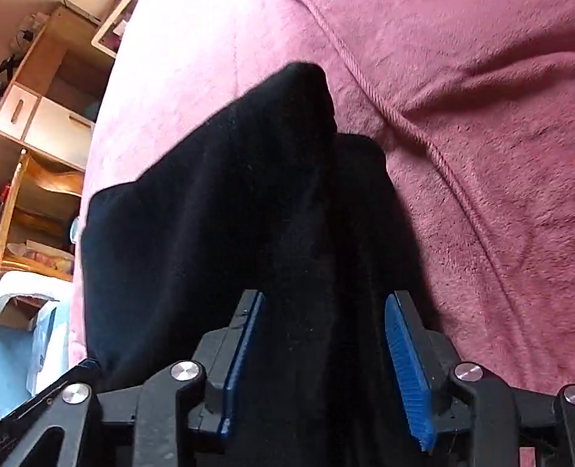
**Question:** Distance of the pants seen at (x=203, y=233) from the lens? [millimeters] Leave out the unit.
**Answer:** 177

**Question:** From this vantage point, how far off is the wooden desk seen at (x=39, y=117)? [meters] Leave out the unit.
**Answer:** 1.313

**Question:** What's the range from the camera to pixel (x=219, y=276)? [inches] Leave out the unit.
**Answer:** 7.0

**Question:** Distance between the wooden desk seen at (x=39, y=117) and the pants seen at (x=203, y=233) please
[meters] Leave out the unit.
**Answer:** 1.619

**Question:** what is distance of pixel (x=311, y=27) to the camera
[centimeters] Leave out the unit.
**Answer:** 26.5

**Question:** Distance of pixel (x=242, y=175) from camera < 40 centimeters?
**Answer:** Yes

